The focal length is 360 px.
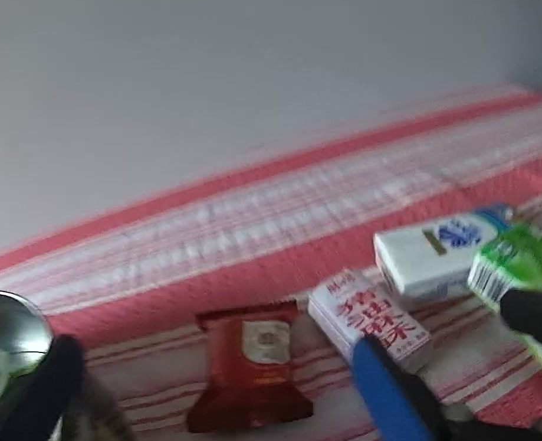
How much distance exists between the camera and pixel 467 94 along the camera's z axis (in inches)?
19.25

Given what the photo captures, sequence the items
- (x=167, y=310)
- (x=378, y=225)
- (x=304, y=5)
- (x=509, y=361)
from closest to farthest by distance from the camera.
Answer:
(x=509, y=361) < (x=167, y=310) < (x=378, y=225) < (x=304, y=5)

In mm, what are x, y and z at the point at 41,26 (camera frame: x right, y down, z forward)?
(-249, -228, 305)

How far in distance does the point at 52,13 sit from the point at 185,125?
0.216 meters

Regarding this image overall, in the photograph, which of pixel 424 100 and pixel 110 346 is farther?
pixel 424 100

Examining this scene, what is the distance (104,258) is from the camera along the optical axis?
0.314 m

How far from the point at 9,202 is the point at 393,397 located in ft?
1.588

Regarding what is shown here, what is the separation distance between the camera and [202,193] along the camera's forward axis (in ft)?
1.243

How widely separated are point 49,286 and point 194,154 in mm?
233

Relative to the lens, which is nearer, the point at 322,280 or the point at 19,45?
the point at 322,280

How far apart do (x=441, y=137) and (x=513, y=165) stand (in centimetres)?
9.9

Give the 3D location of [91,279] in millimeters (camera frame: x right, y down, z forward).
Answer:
(-158, 52, 288)

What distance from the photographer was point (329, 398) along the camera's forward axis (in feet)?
0.517

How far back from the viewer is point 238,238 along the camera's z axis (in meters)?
0.293

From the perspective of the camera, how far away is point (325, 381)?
167mm

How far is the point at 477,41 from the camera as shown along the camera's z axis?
47.6 centimetres

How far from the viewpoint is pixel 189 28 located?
36.4cm

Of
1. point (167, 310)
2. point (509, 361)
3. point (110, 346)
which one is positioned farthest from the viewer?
point (167, 310)

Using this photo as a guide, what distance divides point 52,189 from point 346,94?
0.404 m

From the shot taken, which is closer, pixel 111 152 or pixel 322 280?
pixel 322 280

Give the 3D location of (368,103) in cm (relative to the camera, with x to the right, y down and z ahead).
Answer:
(13.9, -16.2, 47.4)

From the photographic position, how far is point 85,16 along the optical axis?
0.319 m

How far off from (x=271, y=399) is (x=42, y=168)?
396 mm
